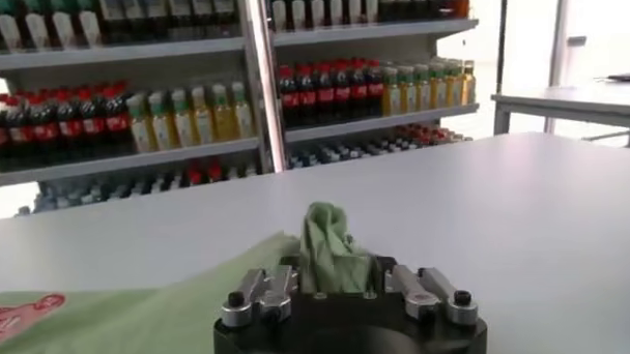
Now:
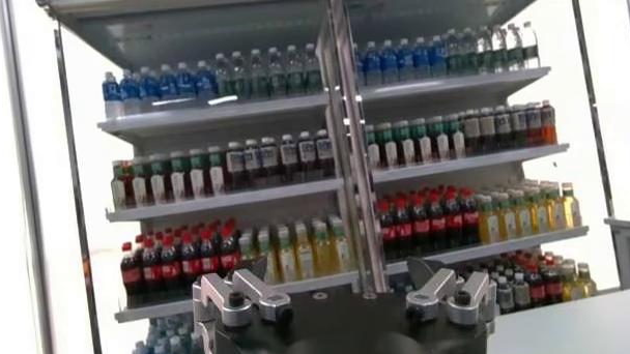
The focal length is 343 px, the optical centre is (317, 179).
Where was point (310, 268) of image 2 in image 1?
[208, 133]
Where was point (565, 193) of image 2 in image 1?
[466, 70]
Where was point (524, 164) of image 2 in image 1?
[439, 41]
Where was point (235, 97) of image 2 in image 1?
out of view
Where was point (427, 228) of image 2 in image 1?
[331, 97]
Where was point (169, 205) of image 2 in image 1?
[31, 55]
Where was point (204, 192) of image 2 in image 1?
[76, 42]
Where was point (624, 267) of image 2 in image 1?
hidden
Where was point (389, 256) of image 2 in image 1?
[290, 123]
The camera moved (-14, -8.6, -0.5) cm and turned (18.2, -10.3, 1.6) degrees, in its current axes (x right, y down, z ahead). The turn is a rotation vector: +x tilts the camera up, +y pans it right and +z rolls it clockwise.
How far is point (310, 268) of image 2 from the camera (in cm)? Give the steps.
Match in image 1: (208, 133)
Lens distortion: small
Corrected for the turn = (208, 133) rotated by (-18.2, 10.3, -1.6) degrees = (273, 245)
Shift in x = 273 - 310 = -37 px
Pixels from centre = 273 - 317 = -44 px
Depth = (focal length * move right - pixels from centre * move ahead) / shift = (343 * (-14) - (-44) * (-0.5)) / (-37) = (-4802 - 22) / (-37) = -4824 / (-37) = 130.4 cm
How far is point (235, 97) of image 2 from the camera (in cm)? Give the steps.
Match in image 1: out of view, so can't triangulate
Depth by eye ≈ 135.7 cm
